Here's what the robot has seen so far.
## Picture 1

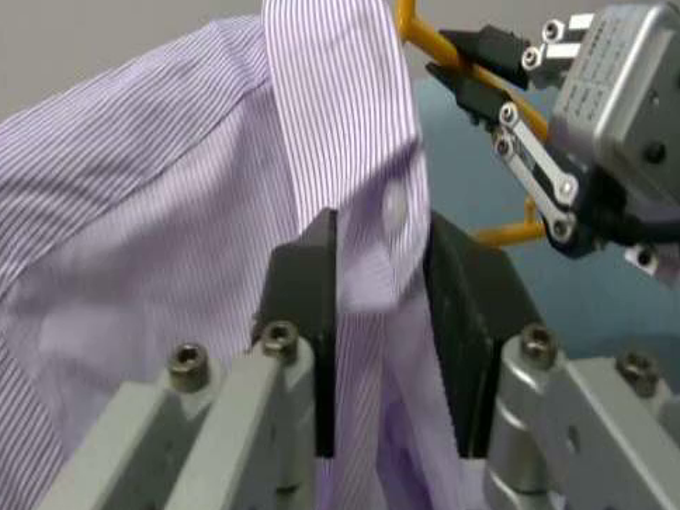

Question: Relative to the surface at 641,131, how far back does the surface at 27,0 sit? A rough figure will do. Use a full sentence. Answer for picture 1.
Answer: The camera's distance to the surface at 27,0 is greater than its distance to the surface at 641,131 by 438 mm.

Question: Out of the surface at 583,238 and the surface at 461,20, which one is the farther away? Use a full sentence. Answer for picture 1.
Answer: Seen from the camera, of the surface at 583,238 and the surface at 461,20 the further one is the surface at 461,20.

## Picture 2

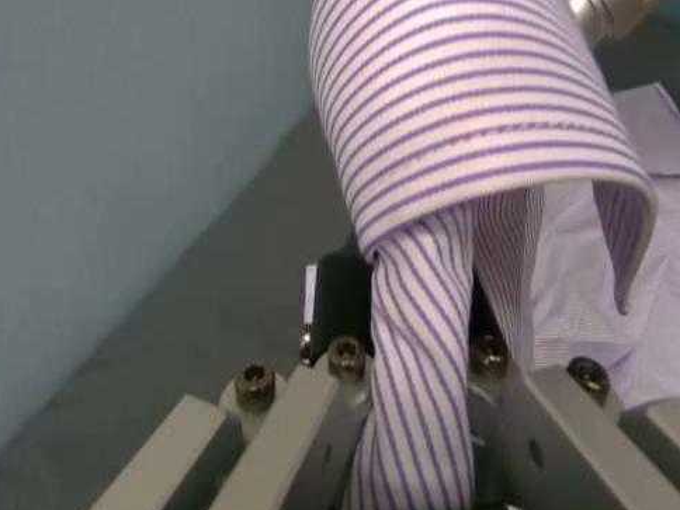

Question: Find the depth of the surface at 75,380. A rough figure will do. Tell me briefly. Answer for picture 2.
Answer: The depth of the surface at 75,380 is 528 mm.

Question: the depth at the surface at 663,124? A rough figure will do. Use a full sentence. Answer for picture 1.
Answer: In camera coordinates, the surface at 663,124 has a depth of 178 mm.

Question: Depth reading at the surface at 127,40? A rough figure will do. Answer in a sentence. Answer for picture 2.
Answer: The camera's distance to the surface at 127,40 comes out to 489 mm.

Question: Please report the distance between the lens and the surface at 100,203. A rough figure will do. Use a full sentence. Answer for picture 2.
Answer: Relative to the camera, the surface at 100,203 sits at a depth of 524 mm.

